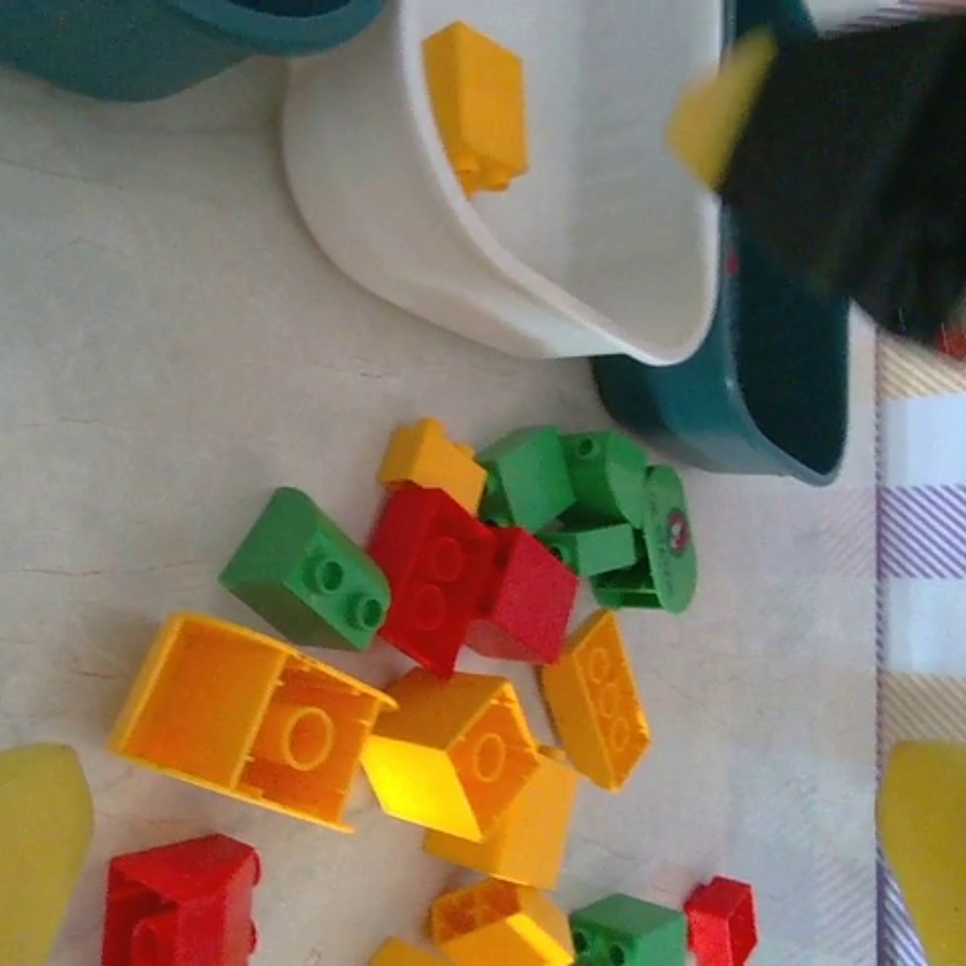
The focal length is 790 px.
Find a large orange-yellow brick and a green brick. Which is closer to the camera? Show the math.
Large orange-yellow brick: at (490, 924), depth ≈ 24.0 cm
Green brick: at (296, 572), depth ≈ 18.8 cm
Depths: 18.8 < 24.0
Answer: green brick
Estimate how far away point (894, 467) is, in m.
0.77
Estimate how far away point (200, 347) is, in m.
0.20
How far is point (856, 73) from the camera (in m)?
0.17
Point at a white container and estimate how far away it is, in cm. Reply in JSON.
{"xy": [588, 260], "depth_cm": 32.0}
